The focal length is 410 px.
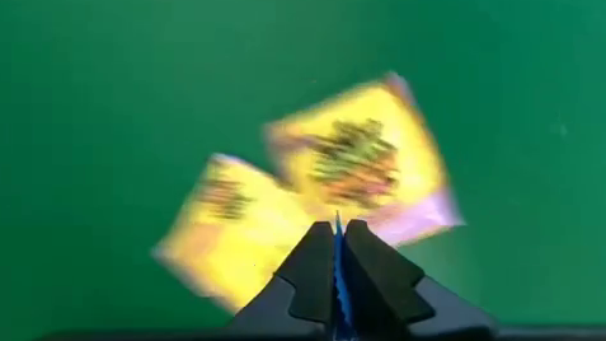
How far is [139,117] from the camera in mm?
214

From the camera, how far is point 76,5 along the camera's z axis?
20.7cm

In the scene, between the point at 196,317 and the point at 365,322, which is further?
the point at 196,317

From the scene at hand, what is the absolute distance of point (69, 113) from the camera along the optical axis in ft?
0.723

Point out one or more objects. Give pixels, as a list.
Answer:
- thin blue-edged packet (337, 274)

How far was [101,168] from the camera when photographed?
0.734 feet

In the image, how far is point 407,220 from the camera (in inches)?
7.70

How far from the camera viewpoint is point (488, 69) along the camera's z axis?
0.182 m

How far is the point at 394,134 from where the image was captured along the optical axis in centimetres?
18.8

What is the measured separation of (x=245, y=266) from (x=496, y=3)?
17.1 cm

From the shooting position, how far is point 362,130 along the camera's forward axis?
0.625ft

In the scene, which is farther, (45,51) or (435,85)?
(45,51)

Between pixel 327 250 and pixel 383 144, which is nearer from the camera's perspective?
pixel 327 250

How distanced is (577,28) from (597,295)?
124 millimetres

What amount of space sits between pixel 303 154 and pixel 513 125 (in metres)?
0.097

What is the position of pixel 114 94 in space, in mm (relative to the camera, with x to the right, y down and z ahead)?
(-98, -40, 214)

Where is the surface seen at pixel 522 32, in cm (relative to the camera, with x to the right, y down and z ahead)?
(9.5, -6.0, 17.7)

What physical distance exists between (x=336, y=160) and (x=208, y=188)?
6.7 centimetres
